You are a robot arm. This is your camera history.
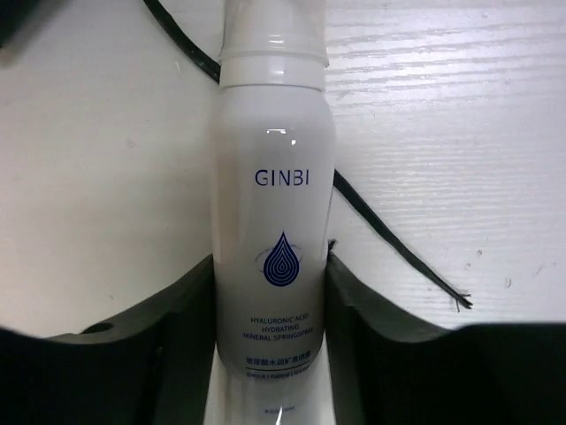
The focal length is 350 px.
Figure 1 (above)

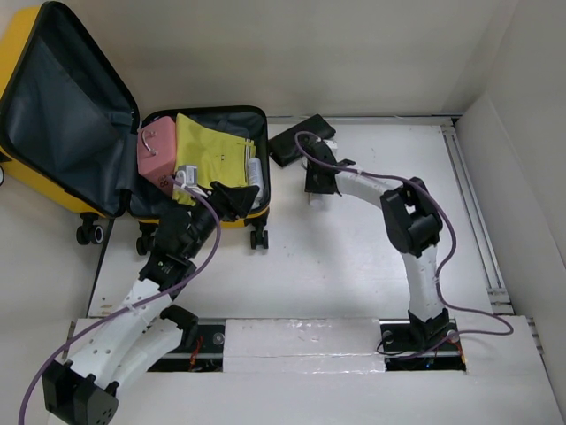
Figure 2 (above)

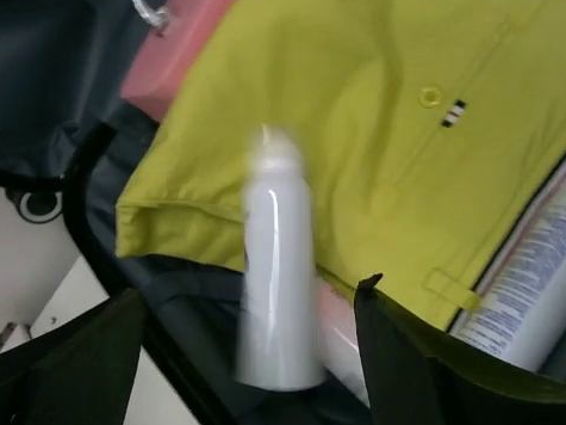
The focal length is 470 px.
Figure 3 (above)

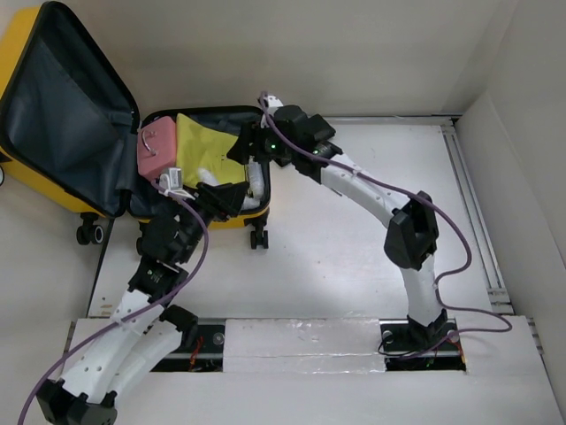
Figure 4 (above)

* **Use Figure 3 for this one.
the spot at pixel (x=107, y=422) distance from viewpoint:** 11.1 cm
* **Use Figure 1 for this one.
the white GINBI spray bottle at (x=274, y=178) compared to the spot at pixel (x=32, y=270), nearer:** The white GINBI spray bottle at (x=274, y=178)
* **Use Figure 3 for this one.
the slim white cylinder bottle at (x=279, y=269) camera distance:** 30.3 cm
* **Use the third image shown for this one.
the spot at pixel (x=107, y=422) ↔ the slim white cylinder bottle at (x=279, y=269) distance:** 19.6 cm
